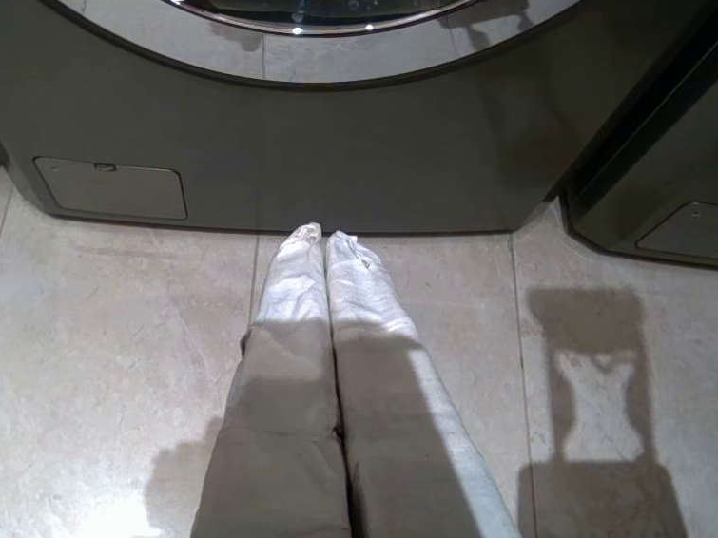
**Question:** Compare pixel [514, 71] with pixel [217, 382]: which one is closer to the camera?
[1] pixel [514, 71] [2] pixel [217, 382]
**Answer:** [1] pixel [514, 71]

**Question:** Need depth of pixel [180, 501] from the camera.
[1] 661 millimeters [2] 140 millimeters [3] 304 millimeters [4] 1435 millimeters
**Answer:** [1] 661 millimeters

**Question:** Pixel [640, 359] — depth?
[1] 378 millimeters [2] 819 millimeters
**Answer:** [2] 819 millimeters

